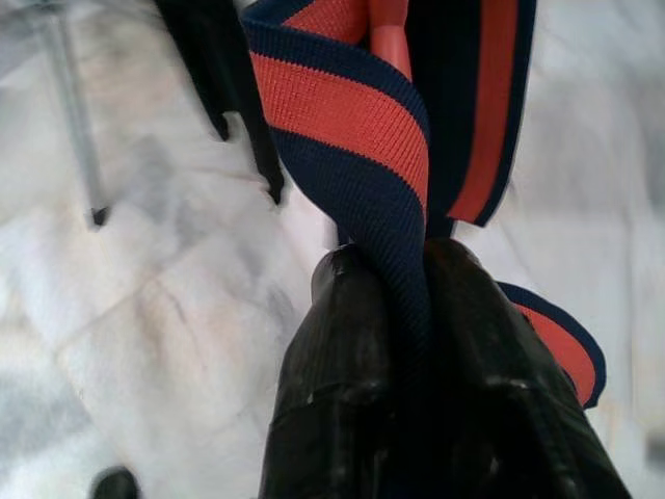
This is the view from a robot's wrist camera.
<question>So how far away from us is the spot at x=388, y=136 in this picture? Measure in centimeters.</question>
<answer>7.1cm</answer>
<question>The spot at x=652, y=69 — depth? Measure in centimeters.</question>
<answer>87.3cm</answer>
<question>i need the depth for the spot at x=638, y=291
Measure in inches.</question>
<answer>29.4in</answer>
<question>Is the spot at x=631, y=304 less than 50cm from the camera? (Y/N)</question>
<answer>N</answer>
